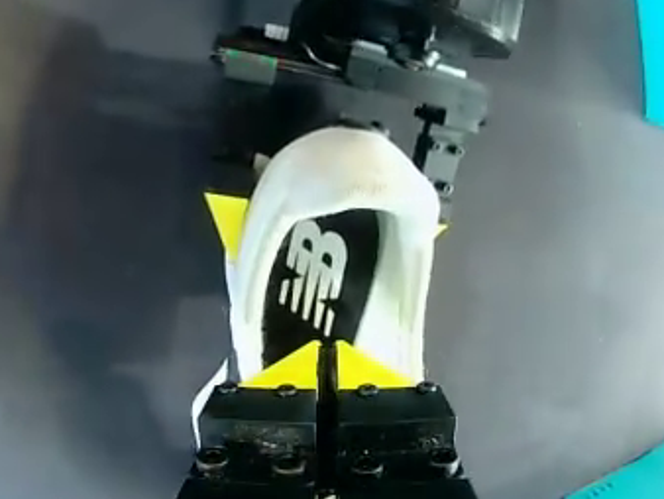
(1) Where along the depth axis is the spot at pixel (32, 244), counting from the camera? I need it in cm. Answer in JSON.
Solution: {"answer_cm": 20.4}
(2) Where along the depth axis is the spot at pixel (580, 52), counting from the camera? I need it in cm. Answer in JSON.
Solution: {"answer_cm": 25.6}
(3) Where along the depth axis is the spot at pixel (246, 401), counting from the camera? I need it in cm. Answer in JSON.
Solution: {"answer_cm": 9.0}
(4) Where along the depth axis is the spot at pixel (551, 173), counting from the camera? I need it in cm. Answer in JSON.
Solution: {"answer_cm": 26.7}
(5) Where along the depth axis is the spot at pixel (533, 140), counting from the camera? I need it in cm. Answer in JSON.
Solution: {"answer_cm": 25.9}
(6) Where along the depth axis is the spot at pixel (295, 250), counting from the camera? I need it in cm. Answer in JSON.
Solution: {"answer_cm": 19.6}
